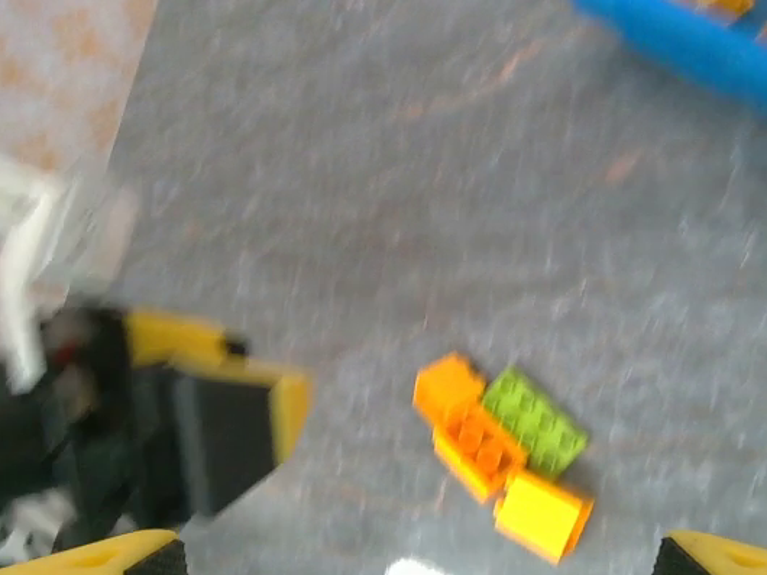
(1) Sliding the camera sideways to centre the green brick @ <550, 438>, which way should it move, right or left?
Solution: right
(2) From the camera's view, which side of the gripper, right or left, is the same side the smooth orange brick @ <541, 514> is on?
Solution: right
